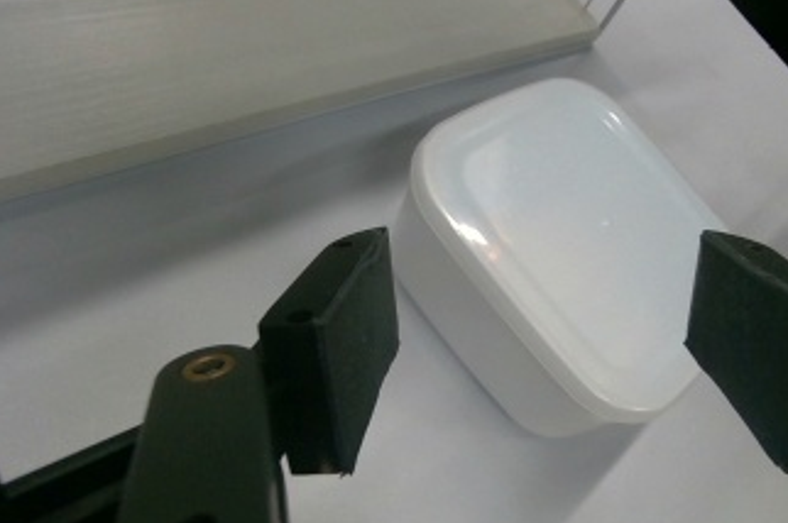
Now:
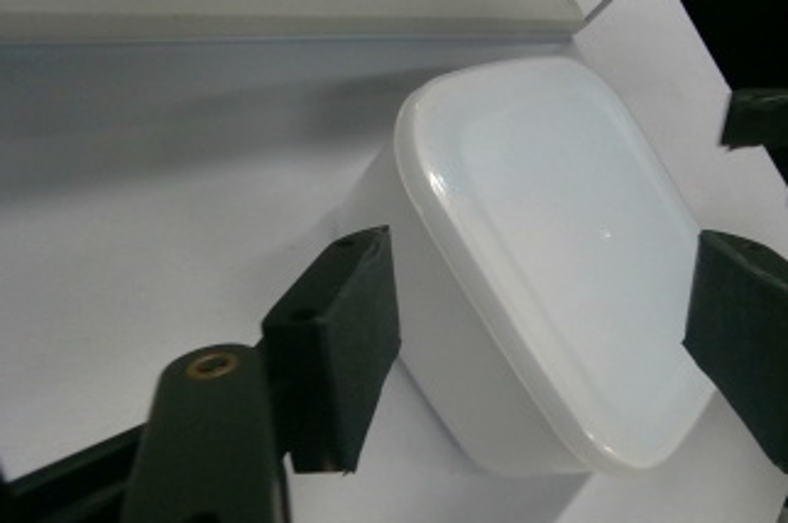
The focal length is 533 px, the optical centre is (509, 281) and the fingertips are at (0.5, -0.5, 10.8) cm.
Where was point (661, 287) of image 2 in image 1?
[669, 265]
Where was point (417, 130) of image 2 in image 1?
[425, 167]
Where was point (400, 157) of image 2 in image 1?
[415, 191]
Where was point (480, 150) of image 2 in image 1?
[482, 174]
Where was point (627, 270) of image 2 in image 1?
[632, 255]
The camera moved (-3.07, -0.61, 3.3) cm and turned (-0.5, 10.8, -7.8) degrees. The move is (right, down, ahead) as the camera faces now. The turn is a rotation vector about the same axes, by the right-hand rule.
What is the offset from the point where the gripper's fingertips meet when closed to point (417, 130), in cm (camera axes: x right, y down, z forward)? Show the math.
Same point in image 1: (425, 167)
Lens distortion: small
With the camera's turn undone = (425, 167) rotated by (0.5, -10.8, 7.8) degrees = (335, 139)
Parallax in x = 335 - 417 = -82 px
Pixels from centre = 335 - 509 = -174 px
Depth = (focal length × move right - pixels from centre × move ahead) / parallax = (533 × (-3.07) - (-174) × 3.3) / (-82) = (-1636.31 - (-574.2)) / (-82) = -1062.11 / (-82) = 13.0 cm
Right of the camera = (x - centre x) × depth / focal length = (417 - 509) × 13.0 / 533 = -2.2 cm
Down from the camera = (y - centre y) × depth / focal length = (130 - 281) × 13.0 / 533 = -3.7 cm
Offset = (right, down, depth) - fingertips = (-2.2, -3.7, 13.0) - (0.5, -0.5, 10.8) = (-2.7, -3.2, 2.2) cm
Between the fingers? no
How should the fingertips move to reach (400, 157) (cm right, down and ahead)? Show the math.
Same point in image 1: (415, 191)
Lens distortion: small
With the camera's turn undone = (415, 191) rotated by (0.5, -10.8, 7.8) degrees = (321, 162)
Parallax in x = 321 - 400 = -79 px
Pixels from centre = 321 - 509 = -188 px
Depth = (focal length × move right - pixels from centre × move ahead) / parallax = (533 × (-3.07) - (-188) × 3.3) / (-79) = (-1636.31 - (-620.4)) / (-79) = -1015.91 / (-79) = 12.9 cm
Right of the camera = (x - centre x) × depth / focal length = (400 - 509) × 12.9 / 533 = -2.6 cm
Down from the camera = (y - centre y) × depth / focal length = (157 - 281) × 12.9 / 533 = -3.0 cm
Offset = (right, down, depth) - fingertips = (-2.6, -3.0, 12.9) - (0.5, -0.5, 10.8) = (-3.1, -2.5, 2.1) cm
Between the fingers? no
